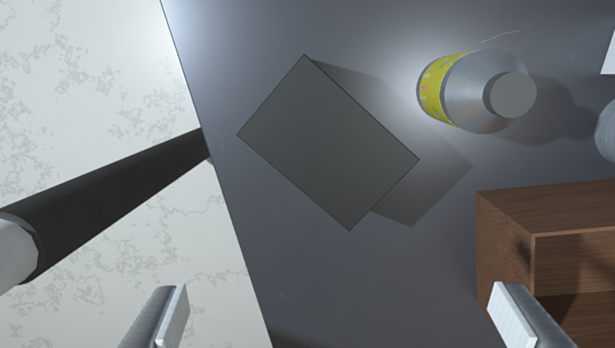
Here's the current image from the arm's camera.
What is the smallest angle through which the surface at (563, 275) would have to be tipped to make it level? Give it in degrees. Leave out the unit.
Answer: 0
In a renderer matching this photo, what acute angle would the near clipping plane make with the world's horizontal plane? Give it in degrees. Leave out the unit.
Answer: 14
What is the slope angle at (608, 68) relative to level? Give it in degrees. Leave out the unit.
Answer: 90
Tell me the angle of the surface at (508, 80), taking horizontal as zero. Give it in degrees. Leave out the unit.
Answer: 0
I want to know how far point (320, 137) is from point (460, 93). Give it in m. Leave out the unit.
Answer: 0.111
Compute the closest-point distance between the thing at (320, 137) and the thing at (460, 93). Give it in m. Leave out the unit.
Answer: 0.038
